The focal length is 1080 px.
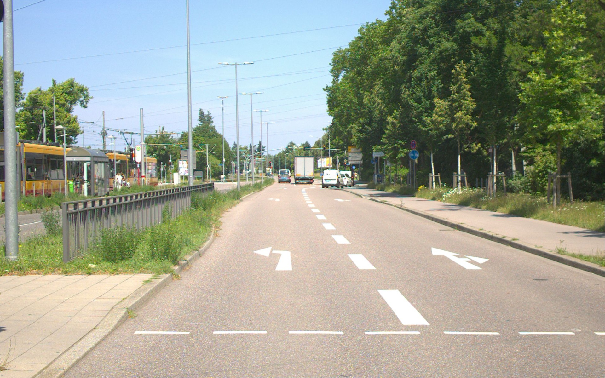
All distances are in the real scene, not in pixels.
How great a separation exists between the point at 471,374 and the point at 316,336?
208cm

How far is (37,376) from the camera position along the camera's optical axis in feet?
25.3

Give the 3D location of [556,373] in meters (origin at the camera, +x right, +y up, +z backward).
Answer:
(1.93, -1.41, -8.17)

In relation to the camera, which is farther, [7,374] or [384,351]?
[384,351]

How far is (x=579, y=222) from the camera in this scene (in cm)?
2712

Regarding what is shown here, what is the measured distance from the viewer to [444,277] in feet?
50.1

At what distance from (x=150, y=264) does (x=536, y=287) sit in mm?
5369

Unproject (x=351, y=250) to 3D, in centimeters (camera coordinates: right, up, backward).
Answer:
(96, -122, -2039)

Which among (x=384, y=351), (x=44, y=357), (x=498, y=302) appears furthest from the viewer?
(x=498, y=302)

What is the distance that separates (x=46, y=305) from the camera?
37.2 feet

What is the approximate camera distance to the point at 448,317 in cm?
1123

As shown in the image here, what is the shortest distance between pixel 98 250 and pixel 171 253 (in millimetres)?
1219

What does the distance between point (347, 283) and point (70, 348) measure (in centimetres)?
614

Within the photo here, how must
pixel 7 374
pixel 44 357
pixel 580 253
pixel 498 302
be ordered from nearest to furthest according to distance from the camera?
pixel 7 374 < pixel 44 357 < pixel 498 302 < pixel 580 253

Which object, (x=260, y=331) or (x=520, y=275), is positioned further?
(x=520, y=275)

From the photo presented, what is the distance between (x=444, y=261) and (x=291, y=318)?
761 cm

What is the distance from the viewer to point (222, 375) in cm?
801

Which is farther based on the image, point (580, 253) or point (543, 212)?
point (543, 212)

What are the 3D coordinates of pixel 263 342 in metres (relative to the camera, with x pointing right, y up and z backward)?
(-0.33, -1.38, -9.55)

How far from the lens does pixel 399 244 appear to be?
22.3 m

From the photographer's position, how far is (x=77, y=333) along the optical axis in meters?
9.66

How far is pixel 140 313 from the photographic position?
36.3 ft

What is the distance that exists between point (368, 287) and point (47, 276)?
4281 millimetres
